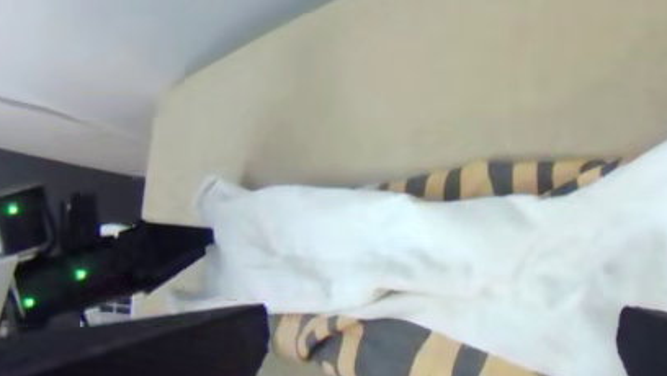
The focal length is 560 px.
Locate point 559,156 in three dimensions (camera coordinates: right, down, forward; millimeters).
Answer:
(124, -18, 291)

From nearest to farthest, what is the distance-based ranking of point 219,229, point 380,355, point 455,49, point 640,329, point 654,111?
point 640,329, point 654,111, point 380,355, point 455,49, point 219,229

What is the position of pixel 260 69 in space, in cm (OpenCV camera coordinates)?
(-8.1, -12.6, 59.7)

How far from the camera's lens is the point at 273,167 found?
532 mm

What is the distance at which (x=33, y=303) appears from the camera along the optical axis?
44.8 cm

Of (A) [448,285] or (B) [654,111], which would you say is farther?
(A) [448,285]

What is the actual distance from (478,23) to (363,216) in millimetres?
149

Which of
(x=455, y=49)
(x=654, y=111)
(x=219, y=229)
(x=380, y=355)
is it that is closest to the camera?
(x=654, y=111)

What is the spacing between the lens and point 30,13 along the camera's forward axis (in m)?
0.650

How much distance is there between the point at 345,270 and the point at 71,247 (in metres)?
0.278

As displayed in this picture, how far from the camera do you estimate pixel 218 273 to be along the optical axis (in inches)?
20.90

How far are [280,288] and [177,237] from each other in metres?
0.143

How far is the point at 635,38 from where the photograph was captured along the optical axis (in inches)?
10.30

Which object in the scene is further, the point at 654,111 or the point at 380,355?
the point at 380,355

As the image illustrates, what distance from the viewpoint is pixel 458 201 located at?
30.9 centimetres

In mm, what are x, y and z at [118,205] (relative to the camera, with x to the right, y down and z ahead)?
(-718, 57, 1771)

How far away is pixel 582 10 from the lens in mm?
291

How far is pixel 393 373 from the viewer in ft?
1.056

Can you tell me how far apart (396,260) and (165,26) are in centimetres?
48.3

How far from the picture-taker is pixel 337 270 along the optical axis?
0.384 metres

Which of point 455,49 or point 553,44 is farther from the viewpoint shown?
point 455,49

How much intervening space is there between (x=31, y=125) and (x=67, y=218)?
2.961 ft

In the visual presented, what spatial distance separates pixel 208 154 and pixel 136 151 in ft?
2.747
